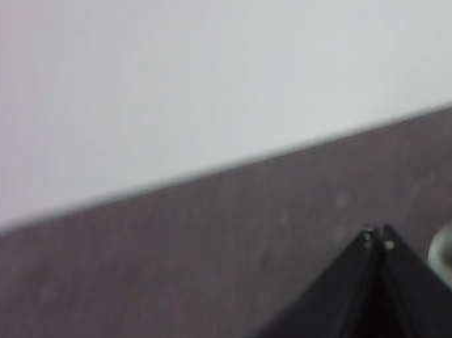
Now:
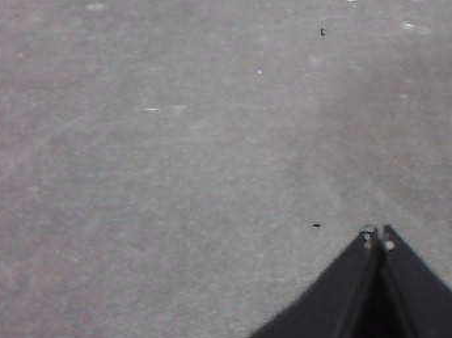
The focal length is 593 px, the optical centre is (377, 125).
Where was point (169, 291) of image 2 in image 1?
out of view
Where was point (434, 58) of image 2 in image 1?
hidden
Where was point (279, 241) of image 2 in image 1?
out of view
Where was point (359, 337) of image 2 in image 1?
on the gripper
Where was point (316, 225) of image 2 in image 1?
out of view
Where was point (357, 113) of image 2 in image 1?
out of view
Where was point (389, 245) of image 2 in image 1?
on the gripper
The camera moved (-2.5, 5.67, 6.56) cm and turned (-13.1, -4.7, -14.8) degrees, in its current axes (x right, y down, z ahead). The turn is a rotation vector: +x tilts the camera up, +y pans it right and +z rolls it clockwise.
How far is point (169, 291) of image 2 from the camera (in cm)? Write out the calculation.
In image 1: out of view, so can't triangulate
Estimated depth ≈ 26.7 cm
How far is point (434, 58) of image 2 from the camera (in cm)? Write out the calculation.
In image 1: hidden, so can't triangulate
Estimated depth ≈ 46.9 cm
